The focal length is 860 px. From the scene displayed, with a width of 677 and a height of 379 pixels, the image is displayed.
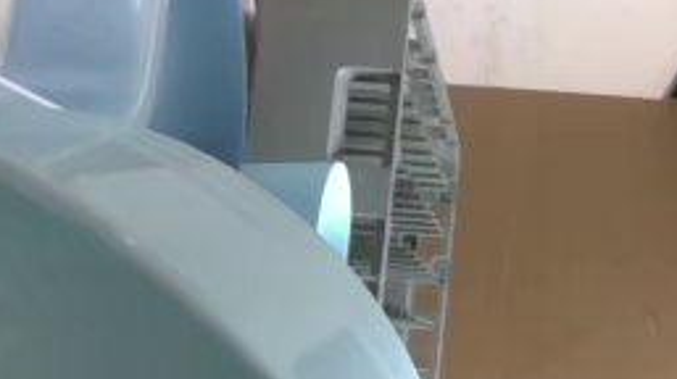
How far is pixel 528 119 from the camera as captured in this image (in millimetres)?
1158

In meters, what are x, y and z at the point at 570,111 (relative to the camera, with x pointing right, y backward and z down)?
(0.315, -1.148, -0.104)

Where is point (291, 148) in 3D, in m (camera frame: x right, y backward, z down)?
(-0.028, -0.562, -0.025)

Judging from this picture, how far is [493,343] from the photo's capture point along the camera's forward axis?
1.113 meters

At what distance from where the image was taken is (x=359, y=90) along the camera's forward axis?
569 millimetres

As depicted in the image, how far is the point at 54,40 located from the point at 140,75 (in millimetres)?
20

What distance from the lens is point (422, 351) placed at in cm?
98.5

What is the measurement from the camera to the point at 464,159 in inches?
45.86

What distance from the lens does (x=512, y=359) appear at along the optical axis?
3.621 feet

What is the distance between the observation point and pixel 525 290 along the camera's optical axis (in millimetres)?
1116

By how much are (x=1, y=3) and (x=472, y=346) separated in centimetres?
97.7

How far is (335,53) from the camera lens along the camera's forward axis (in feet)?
1.873

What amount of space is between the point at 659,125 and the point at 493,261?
288 mm

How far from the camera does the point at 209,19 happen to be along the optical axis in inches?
15.51

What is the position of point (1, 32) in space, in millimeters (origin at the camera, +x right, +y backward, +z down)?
(-75, -207, -34)
